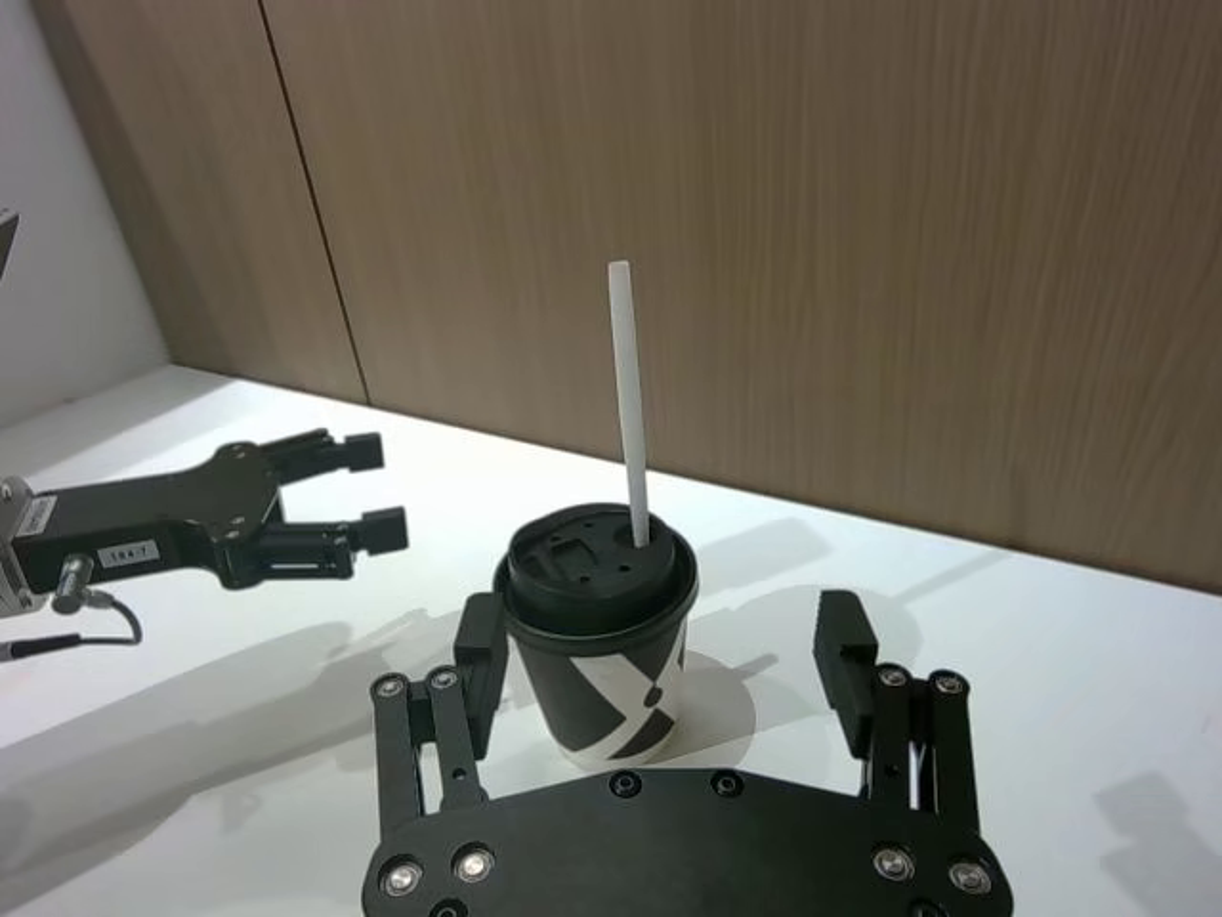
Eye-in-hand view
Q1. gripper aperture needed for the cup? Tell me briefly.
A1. For the cup, the width is 2.9 inches.

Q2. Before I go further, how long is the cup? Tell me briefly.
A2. Taking its longest dimension, the cup measures about 4.7 inches.

